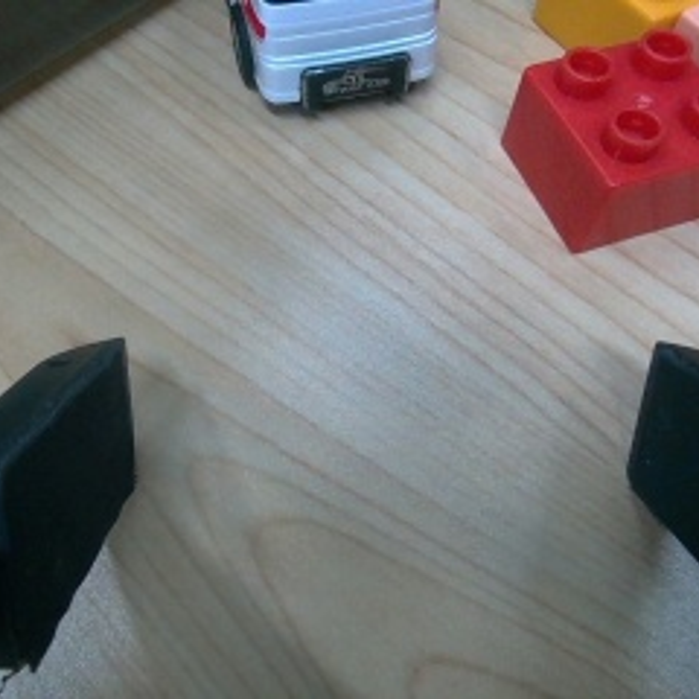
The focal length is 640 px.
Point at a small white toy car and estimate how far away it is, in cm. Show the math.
Pixel: (327, 50)
Opposite edges: (237, 55), (435, 55)
Apparent size = 435 - 237 = 198 px
True size ≈ 4.2 cm
Depth = focal length · true size / apparent size = 640 · 4.2 / 198 = 13.6 cm
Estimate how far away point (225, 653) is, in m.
0.089
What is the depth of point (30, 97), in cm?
14.2
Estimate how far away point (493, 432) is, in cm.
10.4
